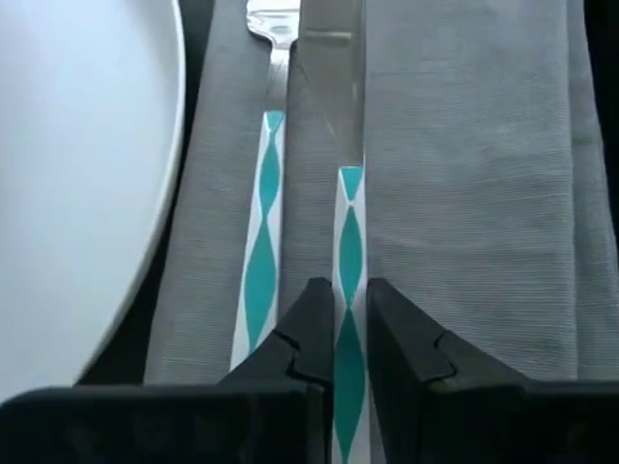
Operator: the depth at the fork located at (262, 219), in inches? Leave out the unit.
Robot: 4.6
Operator: Between the fork located at (262, 219) and the point at (346, 337), what's the distance, in inches? Leave out the unit.
Robot: 1.6
Operator: What is the distance between the camera and the point at (59, 121), in inches? Leave out the unit.
Robot: 5.8
Operator: What's the distance to the point at (290, 30) from the camera position, in inches? Leave out the unit.
Robot: 5.3
Operator: Work out how far the point at (203, 177) is from the camera's viewpoint. Use inches. Leave out the unit.
Robot: 5.0
Operator: Quick one: depth of the point at (454, 362), in inches? Leave out the unit.
Robot: 2.5
Operator: Relative to the camera, is the point at (346, 337) farther off than the point at (174, 47)? True or false?
Robot: False
